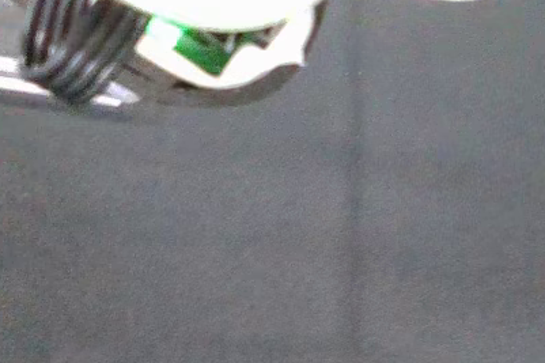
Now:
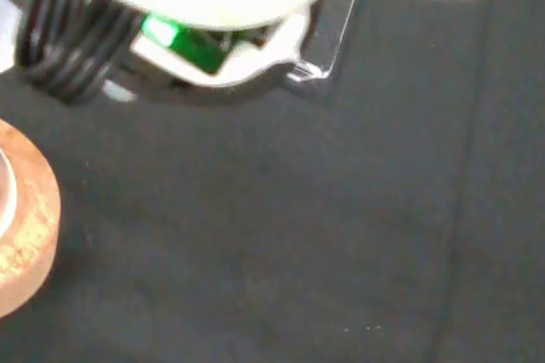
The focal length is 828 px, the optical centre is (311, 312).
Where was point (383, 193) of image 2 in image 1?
[252, 208]
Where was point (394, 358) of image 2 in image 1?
out of view
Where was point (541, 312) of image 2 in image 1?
[507, 304]
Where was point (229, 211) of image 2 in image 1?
[27, 278]
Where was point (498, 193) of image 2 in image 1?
[414, 173]
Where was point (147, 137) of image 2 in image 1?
out of view
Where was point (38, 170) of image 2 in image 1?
out of view
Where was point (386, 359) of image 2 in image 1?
out of view
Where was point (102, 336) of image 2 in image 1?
out of view
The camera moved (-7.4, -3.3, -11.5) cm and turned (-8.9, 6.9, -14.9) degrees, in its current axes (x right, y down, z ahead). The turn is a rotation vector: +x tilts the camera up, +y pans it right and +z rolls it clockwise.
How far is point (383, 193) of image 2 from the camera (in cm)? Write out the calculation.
In image 1: (252, 208)
Lens distortion: small
Corrected for the turn = (252, 208) rotated by (8.9, -6.9, 14.9) degrees = (195, 47)
Disparity in x = 195 - 383 = -188 px
Pixels from centre = 195 - 311 = -116 px
Depth = (focal length * move right - pixels from centre * move ahead) / disparity = (828 * (-7.4) - (-116) * (-11.5)) / (-188) = (-6127.2 - 1334) / (-188) = -7461.2 / (-188) = 39.7 cm
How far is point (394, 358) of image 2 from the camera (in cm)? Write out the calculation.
In image 1: out of view, so can't triangulate
Depth ≈ 35.9 cm
